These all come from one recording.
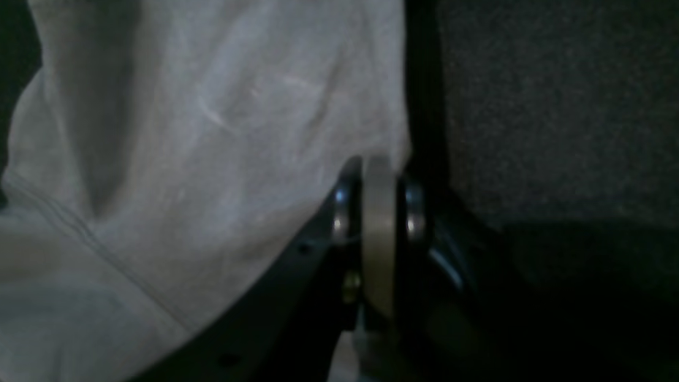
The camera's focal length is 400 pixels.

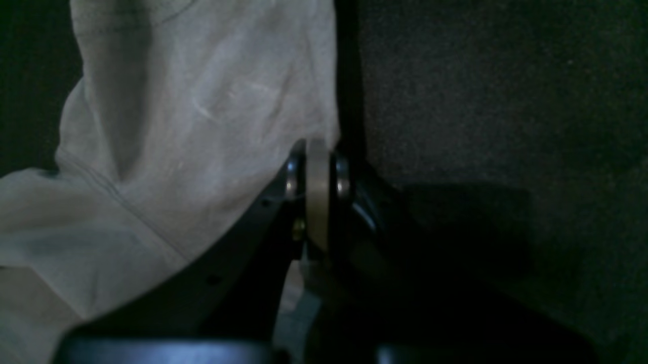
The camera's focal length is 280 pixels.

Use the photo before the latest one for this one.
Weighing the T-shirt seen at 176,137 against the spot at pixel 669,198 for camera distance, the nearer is the spot at pixel 669,198.
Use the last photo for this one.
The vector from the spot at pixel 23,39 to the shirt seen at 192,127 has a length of 15.5 cm.
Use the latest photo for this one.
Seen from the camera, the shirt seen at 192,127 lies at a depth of 13.4 cm.
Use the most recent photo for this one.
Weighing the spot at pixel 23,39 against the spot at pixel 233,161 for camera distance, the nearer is the spot at pixel 233,161.
